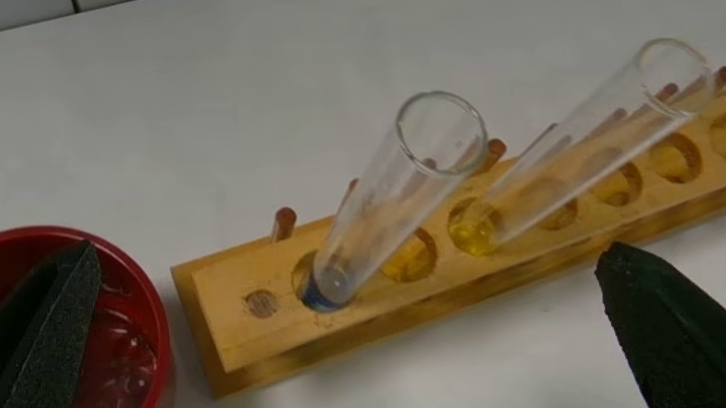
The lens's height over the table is 29 centimeters.
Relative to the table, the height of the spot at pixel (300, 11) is 0 centimeters.
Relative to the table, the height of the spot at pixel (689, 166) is 8 centimeters.
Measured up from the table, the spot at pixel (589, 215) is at 9 centimeters.
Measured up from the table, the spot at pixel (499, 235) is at 9 centimeters.
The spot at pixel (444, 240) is 9 centimeters above the table.
